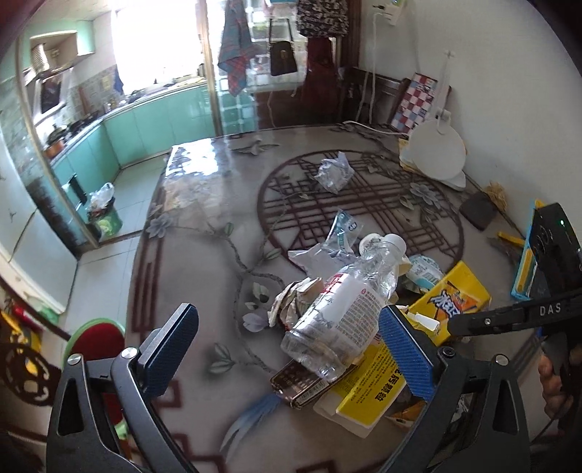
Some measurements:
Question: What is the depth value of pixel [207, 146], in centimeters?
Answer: 60.7

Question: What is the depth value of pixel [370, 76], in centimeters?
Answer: 77.6

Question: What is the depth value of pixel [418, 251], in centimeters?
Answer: 32.8

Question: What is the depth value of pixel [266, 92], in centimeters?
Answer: 100.4

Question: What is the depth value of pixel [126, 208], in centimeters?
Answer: 165.2

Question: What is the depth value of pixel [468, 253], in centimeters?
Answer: 32.0

